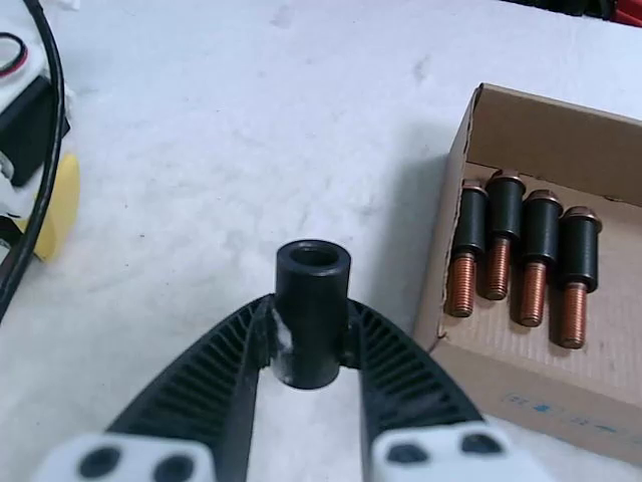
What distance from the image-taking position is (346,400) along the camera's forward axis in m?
0.19

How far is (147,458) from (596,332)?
206 mm

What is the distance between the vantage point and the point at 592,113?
0.729 ft

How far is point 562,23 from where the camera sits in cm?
36.6

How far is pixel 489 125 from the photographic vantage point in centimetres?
24.2

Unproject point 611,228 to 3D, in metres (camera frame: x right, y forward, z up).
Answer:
(0.151, 0.244, 0.007)

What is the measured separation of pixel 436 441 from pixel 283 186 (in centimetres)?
19.0

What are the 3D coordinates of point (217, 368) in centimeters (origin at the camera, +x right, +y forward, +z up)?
(-2.5, 10.0, -2.8)

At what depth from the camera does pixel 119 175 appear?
24.5cm

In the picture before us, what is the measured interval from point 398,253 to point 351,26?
204mm

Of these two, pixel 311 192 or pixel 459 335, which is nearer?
pixel 459 335

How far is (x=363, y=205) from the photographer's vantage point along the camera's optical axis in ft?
0.80

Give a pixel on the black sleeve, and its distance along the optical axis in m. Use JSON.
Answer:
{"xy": [313, 300], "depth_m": 0.110}

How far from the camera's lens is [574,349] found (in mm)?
204

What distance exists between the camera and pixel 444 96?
0.990 ft

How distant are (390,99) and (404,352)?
0.745 feet

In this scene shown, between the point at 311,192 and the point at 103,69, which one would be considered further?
the point at 103,69
